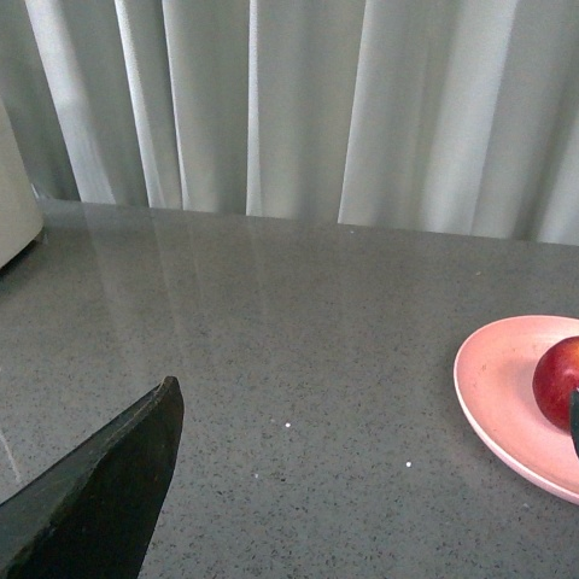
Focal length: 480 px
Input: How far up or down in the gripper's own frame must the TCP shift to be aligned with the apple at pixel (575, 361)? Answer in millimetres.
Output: 164 millimetres down.
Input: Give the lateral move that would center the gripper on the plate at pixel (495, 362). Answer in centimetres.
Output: 15.4 centimetres to the right.
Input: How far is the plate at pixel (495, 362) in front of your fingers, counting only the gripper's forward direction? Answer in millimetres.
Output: About 292 millimetres.
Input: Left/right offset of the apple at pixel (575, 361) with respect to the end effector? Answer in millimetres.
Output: 188 millimetres to the right.
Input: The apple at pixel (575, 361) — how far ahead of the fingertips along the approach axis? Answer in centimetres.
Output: About 22.4 centimetres.
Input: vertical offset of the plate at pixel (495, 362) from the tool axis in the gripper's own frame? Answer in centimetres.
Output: 21.8 centimetres down.
